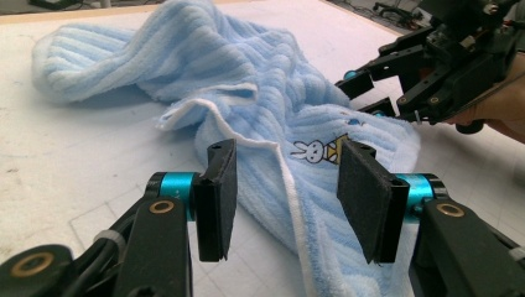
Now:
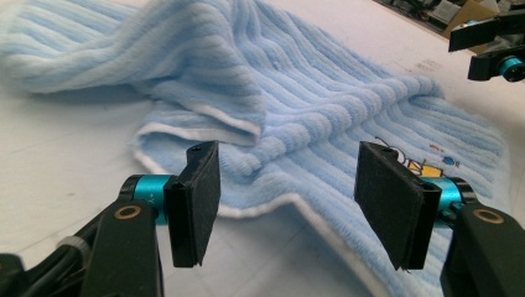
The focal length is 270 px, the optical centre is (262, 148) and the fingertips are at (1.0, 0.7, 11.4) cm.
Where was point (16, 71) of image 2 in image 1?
[58, 84]
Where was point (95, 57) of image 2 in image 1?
[116, 62]
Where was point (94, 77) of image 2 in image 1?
[117, 77]
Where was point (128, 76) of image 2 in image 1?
[142, 73]
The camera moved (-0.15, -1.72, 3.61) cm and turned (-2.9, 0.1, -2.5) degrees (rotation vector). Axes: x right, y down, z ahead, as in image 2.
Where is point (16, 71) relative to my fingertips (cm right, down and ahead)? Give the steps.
Same point in image 1: (58, 84)
Lens distortion: small
Corrected for the turn = (58, 84) rotated by (2.9, -0.1, 2.5) degrees = (58, 60)
Disparity in x = 58 - 16 = 42 px
Pixels from centre = 58 - 262 = -204 px
Depth = (focal length * move right - pixels from centre * move ahead) / disparity = (270 * (-0.15) - (-204) * 3.61) / 42 = (-40.5 - (-736.44)) / 42 = 695.94 / 42 = 16.6 cm
Right of the camera: about -15.3 cm
Down from the camera: about -4.8 cm
Offset = (right, down, depth) - fingertips = (-15.3, -4.8, 16.6) - (1.0, 0.7, 11.4) = (-16.3, -5.5, 5.2) cm
Would the fingertips close on that exact spot? no
